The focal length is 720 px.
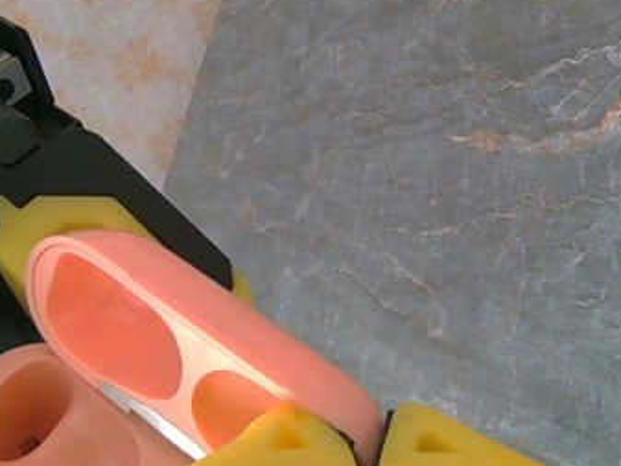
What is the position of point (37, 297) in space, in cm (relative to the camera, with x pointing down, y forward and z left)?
(0.9, 10.9, 3.9)

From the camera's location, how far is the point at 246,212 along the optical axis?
0.562 metres

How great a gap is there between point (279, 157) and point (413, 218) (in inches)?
6.34

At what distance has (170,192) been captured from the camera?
2.259 feet

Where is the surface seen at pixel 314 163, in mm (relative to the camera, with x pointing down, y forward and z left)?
(-48, 491, -3)

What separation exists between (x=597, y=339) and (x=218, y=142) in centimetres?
40.0

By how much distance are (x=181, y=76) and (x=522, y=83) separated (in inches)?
18.91

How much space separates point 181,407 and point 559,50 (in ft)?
0.933

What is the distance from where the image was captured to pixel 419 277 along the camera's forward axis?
38.9 cm

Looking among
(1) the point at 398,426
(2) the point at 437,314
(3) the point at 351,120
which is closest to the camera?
(1) the point at 398,426

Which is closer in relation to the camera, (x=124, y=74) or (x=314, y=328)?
(x=314, y=328)

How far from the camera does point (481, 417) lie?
34.1cm

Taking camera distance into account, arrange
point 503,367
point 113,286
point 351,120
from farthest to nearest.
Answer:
point 351,120, point 503,367, point 113,286

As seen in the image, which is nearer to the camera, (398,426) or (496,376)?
(398,426)

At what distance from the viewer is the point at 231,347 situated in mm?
92

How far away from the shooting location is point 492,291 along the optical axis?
1.131 ft

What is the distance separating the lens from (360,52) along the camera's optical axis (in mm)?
464

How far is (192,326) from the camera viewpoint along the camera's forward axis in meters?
0.094

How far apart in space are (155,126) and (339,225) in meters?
0.369

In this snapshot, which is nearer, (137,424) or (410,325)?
(137,424)

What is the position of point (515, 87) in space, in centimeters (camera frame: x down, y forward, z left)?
(-7.3, 34.8, -10.2)

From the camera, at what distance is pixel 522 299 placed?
32.9 cm

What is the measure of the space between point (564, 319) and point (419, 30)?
19.6 centimetres
